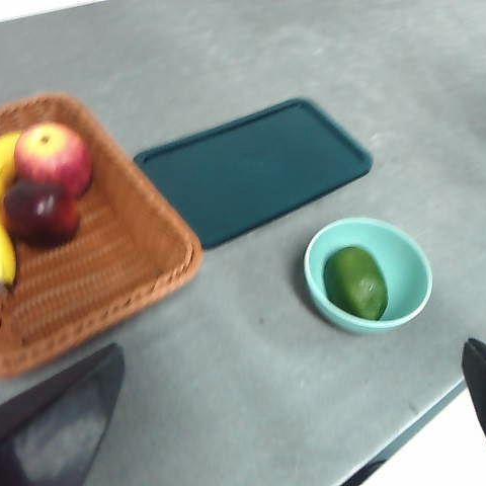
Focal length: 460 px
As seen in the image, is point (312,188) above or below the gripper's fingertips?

Point (312,188) appears above the gripper's fingertips in the image.

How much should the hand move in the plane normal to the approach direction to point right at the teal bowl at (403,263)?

Move the gripper 11.0 cm right and 11.3 cm down.

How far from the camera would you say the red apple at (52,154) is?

About 44.1 cm from the camera.

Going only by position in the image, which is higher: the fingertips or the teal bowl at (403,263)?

The teal bowl at (403,263) is higher in the image.

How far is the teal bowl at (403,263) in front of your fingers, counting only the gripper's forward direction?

32.8 cm ahead.

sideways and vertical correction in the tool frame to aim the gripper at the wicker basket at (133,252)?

You'd move 16.4 cm left and 10.0 cm down.

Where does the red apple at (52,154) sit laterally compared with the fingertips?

23.3 cm left, more or less.

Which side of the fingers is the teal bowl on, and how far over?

11.0 cm right.

